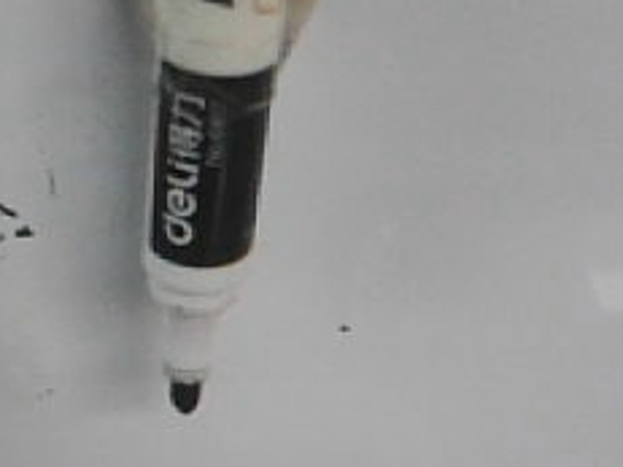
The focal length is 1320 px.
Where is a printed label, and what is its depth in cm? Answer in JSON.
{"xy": [211, 120], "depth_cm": 17.0}
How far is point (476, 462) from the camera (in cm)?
23.6
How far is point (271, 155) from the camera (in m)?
0.20
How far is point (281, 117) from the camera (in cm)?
19.6
